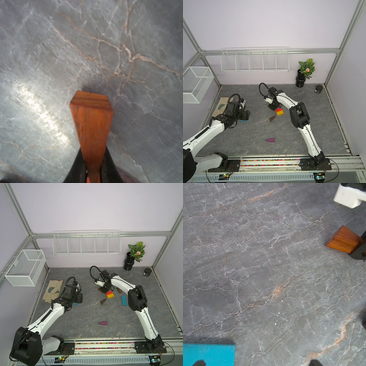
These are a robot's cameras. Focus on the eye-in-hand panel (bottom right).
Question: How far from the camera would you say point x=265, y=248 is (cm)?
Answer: Its depth is about 25.9 cm.

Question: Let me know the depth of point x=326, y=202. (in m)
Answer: It's 0.316 m away.

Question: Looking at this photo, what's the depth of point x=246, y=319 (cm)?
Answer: I'd estimate 21.6 cm.

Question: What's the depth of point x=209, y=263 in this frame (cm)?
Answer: The depth is 23.1 cm.

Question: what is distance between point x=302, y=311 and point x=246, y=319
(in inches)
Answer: About 3.4 in.

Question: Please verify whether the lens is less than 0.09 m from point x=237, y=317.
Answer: No.

